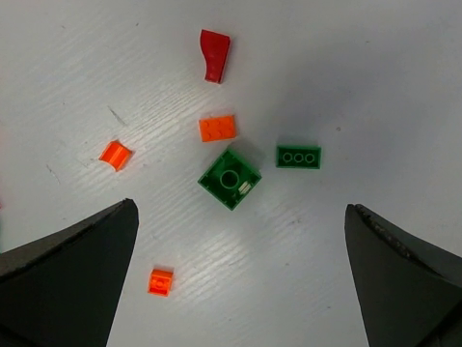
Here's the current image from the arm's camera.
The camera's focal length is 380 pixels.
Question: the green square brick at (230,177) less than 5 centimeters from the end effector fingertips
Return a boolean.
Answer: False

